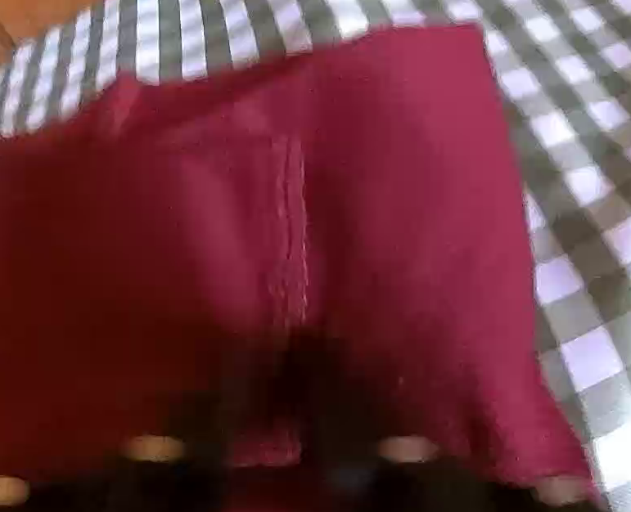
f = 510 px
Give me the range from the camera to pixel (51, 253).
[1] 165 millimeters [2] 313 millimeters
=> 1
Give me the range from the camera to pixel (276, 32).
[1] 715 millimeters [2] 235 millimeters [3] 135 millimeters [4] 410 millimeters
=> 2
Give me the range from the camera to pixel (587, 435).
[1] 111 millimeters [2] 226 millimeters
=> 1
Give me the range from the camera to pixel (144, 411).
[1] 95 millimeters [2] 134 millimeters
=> 2
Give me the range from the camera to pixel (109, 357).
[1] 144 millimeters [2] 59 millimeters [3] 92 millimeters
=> 1
